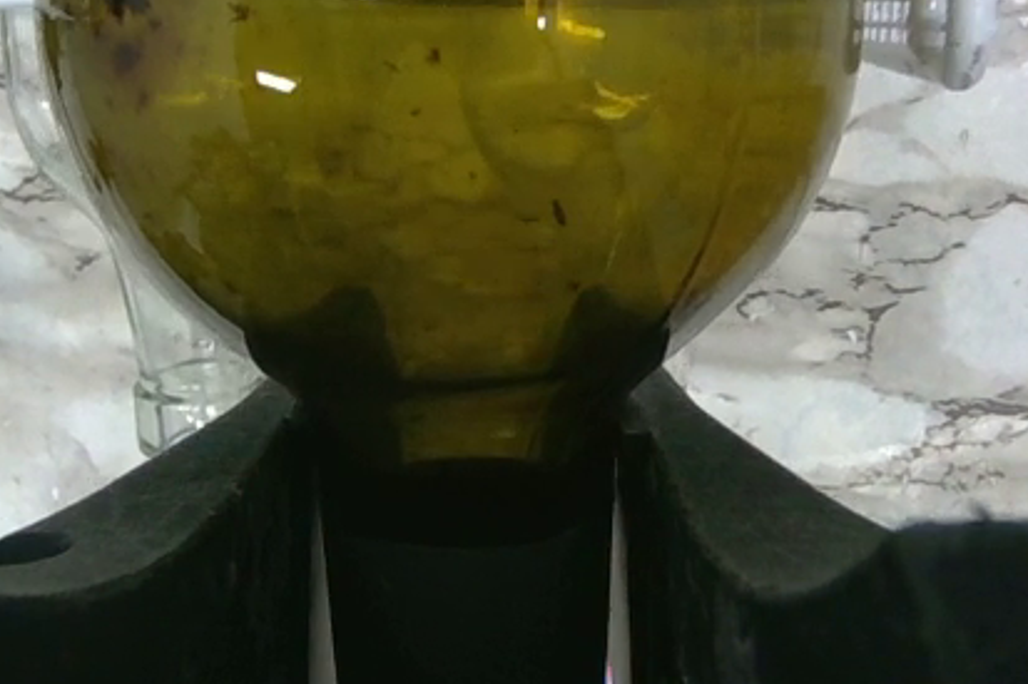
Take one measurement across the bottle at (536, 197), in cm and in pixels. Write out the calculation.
Real span ~ 6.6 cm
Edge pixels: (100, 197), (810, 197)
Apparent span = 810 - 100 = 710 px
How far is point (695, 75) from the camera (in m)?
0.090
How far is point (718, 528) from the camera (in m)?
0.077
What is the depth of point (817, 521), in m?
0.080
